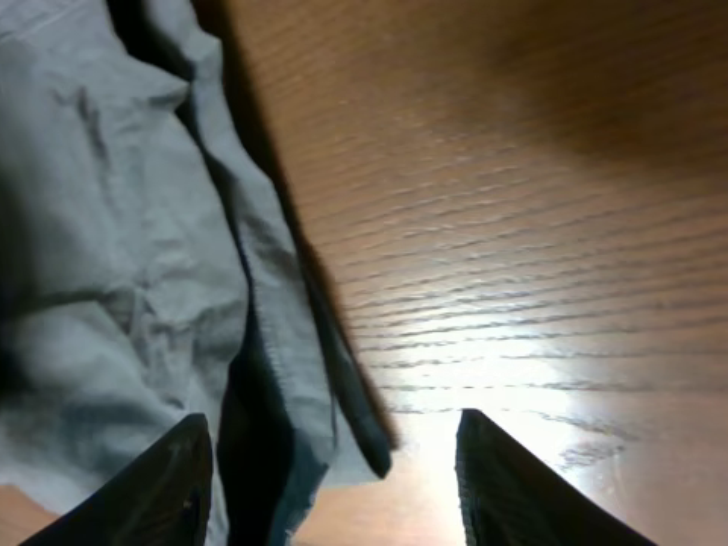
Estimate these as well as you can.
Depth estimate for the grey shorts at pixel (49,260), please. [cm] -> 24 centimeters
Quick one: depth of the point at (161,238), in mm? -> 215 millimeters
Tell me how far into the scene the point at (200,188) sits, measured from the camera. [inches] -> 8 inches
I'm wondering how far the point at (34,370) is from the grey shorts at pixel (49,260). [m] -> 0.07 meters
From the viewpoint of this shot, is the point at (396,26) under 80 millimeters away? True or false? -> False
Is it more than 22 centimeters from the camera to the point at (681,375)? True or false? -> False
